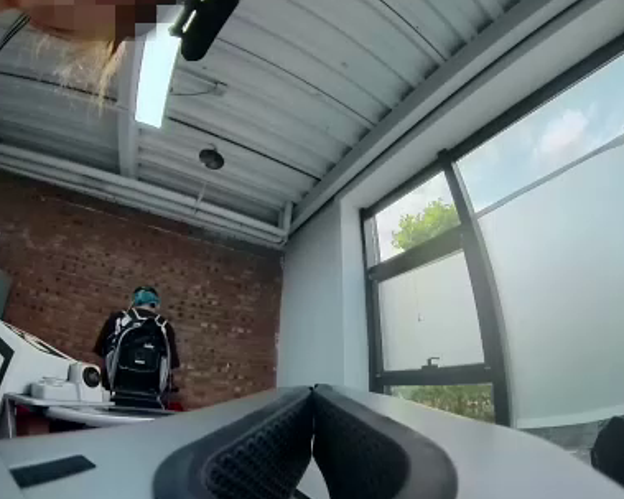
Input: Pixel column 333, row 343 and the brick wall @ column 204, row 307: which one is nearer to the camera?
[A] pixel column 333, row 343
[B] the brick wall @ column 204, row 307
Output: A
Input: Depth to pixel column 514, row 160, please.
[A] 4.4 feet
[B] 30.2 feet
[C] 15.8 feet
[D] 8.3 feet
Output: A
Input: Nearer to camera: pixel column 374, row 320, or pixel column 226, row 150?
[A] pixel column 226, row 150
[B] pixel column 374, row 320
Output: B
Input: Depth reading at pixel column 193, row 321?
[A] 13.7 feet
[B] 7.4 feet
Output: B
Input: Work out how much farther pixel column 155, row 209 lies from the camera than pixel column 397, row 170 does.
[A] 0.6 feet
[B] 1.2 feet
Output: B
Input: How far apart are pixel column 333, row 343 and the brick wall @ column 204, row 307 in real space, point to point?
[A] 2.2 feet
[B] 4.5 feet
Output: B
